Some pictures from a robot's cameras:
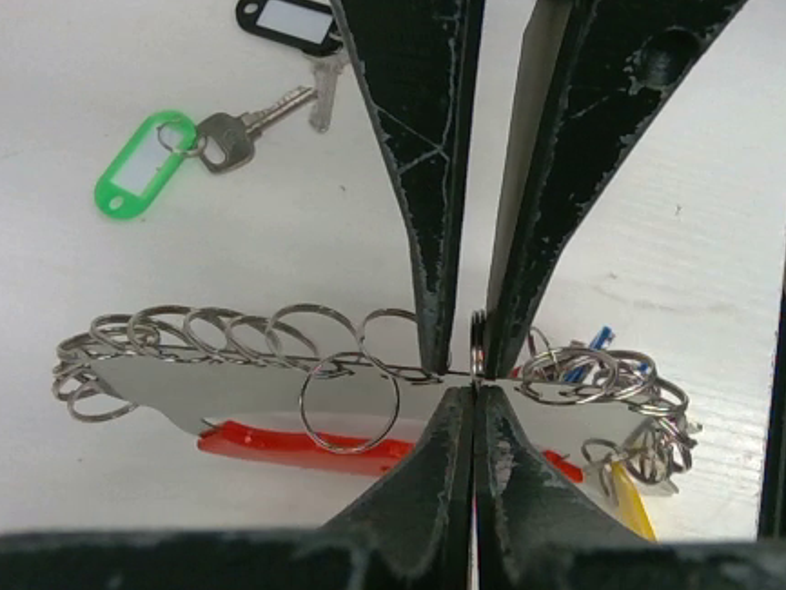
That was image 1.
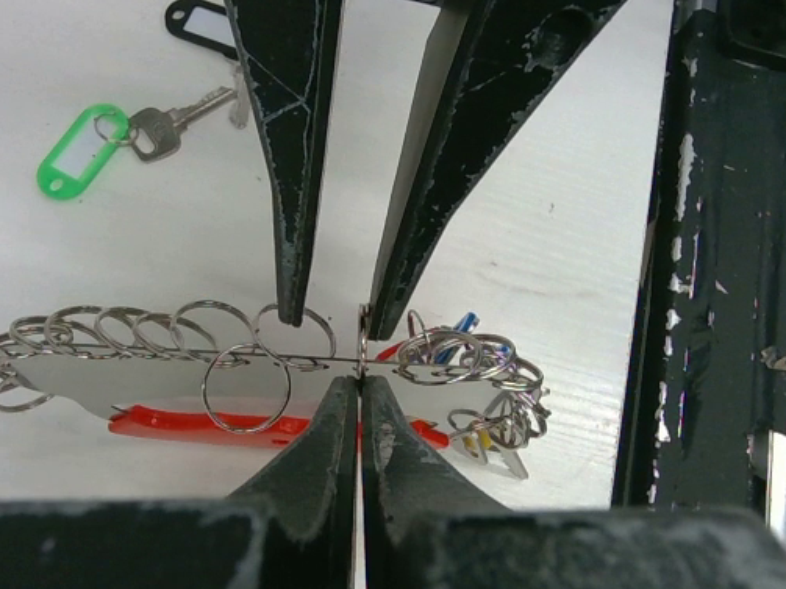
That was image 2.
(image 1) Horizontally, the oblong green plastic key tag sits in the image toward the left.
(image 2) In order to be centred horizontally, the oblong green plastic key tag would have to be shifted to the right.
